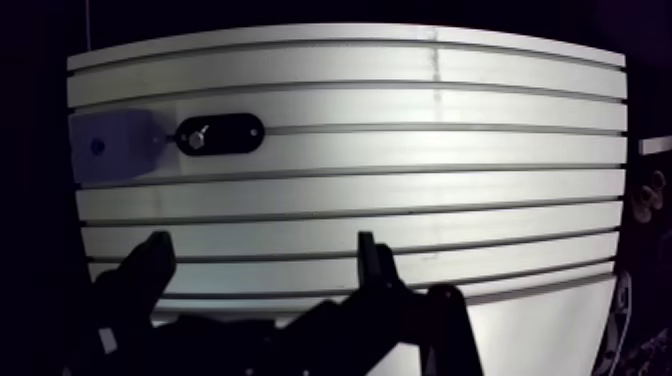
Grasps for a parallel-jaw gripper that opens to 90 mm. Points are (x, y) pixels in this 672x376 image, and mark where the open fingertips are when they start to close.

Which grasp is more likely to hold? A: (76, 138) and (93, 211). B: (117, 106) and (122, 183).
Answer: B

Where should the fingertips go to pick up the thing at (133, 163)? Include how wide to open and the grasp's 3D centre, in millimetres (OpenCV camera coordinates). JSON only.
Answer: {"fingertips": [[115, 105], [122, 184]], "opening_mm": 90, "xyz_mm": [-240, -60, 380]}

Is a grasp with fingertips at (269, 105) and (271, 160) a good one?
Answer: No

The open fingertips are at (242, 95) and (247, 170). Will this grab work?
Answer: Yes

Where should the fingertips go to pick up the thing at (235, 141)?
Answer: [[234, 105], [234, 160]]

